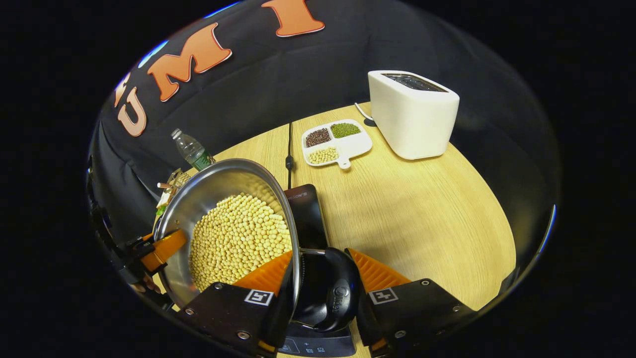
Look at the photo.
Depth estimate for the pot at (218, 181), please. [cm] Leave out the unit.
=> 20.8
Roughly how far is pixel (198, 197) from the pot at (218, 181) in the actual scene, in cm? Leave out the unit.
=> 5.5
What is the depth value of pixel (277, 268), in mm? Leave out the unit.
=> 100
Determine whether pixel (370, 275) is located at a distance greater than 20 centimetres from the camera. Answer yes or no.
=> No
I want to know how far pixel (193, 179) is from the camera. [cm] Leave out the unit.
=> 19.8
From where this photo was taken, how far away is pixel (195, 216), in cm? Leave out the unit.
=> 22.0
